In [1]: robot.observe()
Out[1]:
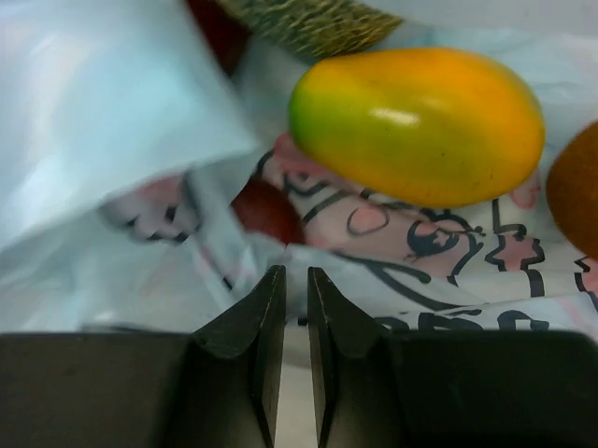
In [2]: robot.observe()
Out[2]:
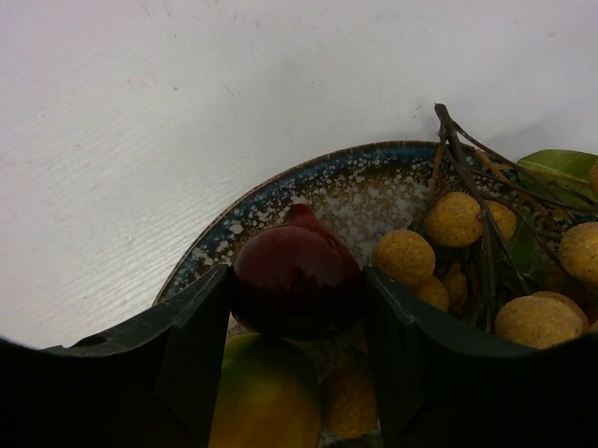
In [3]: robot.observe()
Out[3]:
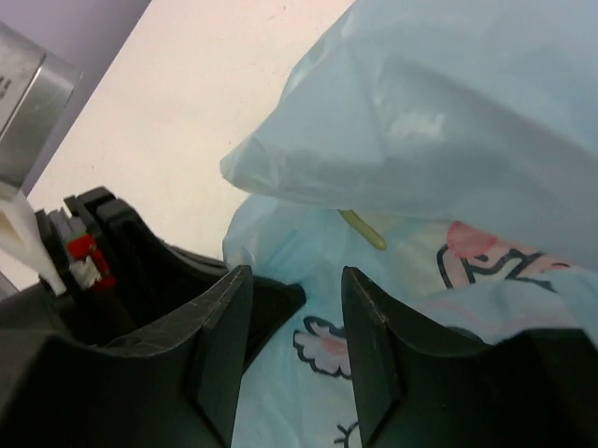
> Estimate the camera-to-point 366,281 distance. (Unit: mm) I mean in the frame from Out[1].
roughly 174 mm
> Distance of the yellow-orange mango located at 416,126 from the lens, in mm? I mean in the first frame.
roughly 144 mm
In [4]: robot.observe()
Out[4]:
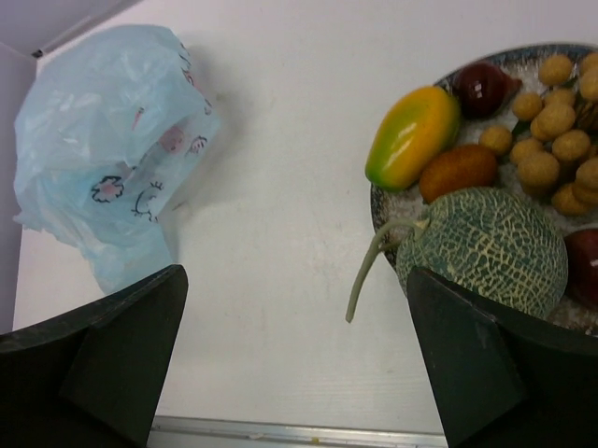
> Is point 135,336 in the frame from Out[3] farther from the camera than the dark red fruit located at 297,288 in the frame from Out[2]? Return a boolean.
false
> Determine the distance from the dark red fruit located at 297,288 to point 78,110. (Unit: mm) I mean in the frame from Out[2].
roughly 150 mm
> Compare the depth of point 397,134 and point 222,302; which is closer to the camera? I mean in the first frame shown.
point 397,134
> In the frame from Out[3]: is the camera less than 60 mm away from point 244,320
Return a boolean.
false
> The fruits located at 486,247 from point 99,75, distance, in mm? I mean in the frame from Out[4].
roughly 423 mm
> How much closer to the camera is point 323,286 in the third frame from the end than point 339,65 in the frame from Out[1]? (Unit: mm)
37 mm
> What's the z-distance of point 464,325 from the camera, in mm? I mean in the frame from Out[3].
roughly 225 mm
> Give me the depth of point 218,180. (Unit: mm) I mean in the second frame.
roughly 188 mm
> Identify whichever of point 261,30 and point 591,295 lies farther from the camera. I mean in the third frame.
point 261,30
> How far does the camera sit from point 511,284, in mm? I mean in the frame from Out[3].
roughly 229 mm
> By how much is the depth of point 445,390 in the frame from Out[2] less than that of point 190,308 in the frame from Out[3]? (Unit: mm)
33 mm
